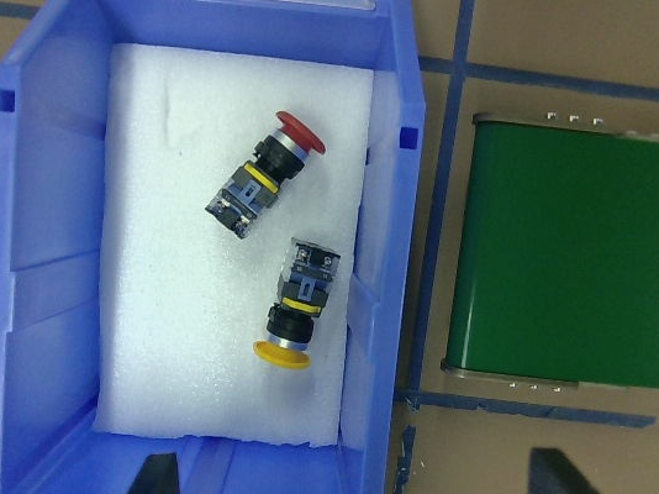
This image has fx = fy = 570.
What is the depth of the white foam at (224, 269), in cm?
38.4
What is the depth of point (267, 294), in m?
0.387
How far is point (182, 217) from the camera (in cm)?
38.3
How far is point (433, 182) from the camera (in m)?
0.412
